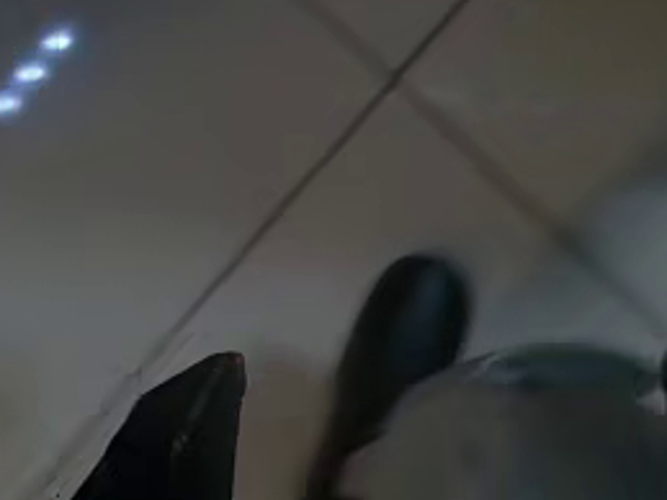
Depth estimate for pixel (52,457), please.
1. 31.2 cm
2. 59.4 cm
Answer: 2. 59.4 cm
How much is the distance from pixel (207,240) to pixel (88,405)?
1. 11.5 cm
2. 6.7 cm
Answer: 1. 11.5 cm
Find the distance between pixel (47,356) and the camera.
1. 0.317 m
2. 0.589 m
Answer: 2. 0.589 m
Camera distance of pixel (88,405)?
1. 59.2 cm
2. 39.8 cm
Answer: 1. 59.2 cm
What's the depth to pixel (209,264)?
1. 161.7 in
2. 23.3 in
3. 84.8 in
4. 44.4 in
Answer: 2. 23.3 in
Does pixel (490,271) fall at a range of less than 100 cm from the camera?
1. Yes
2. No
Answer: 1. Yes
